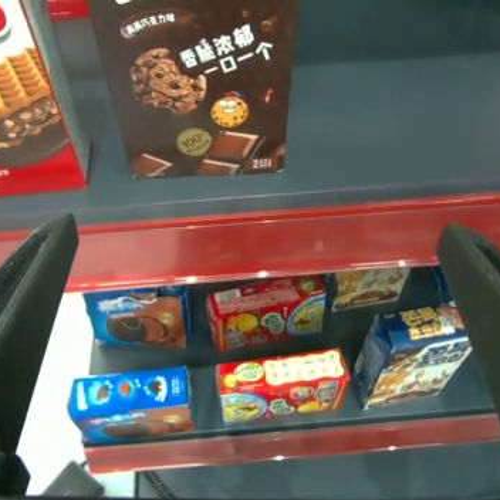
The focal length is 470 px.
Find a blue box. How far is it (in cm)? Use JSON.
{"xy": [127, 405], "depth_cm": 47.0}
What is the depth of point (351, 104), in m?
0.279
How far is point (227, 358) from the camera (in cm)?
57.7
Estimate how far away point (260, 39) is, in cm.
18.7
